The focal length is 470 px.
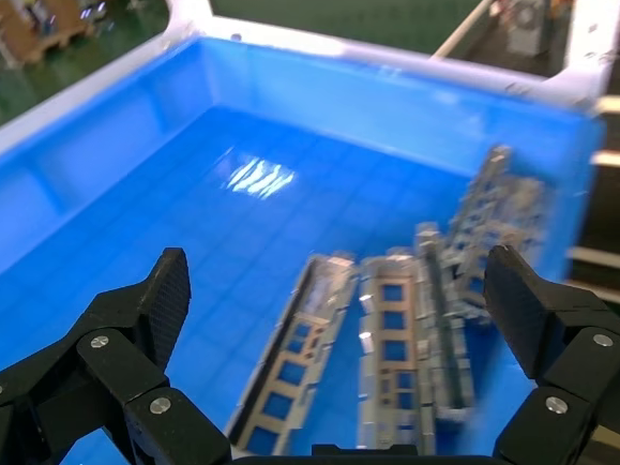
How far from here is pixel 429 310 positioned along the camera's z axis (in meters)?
0.26

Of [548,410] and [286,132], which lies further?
[286,132]

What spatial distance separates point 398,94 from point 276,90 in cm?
12.7

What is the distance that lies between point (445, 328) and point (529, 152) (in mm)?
174

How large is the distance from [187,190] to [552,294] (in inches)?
12.91

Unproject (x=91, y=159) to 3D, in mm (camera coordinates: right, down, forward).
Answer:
(-182, -61, 387)

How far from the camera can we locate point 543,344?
0.12 m

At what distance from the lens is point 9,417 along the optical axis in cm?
8.3

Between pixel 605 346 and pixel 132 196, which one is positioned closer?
pixel 605 346

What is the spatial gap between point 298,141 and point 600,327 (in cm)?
35.5

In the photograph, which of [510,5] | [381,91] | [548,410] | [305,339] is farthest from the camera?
[510,5]

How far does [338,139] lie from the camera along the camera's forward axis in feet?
1.44

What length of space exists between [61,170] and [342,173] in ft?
0.74

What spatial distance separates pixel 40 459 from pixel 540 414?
98 millimetres

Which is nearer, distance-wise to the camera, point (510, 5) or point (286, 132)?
point (286, 132)

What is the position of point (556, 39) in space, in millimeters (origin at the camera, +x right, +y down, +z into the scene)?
(602, -473, 1137)

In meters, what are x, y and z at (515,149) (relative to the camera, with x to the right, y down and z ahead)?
(0.156, -0.063, 0.354)

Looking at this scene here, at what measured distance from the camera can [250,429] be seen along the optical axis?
25.0 centimetres

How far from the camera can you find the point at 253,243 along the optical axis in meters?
0.35

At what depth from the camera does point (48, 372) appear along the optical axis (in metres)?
0.10

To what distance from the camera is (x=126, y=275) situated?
1.102 ft

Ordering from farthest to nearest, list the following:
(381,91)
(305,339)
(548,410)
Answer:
(381,91), (305,339), (548,410)

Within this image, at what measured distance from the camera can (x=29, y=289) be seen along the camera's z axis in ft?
1.09
